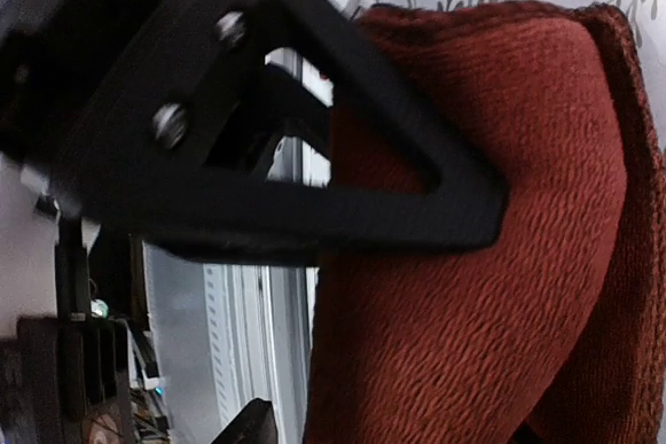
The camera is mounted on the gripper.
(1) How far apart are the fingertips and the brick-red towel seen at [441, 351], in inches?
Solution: 1.6
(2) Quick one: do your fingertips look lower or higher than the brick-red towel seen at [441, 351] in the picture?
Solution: lower
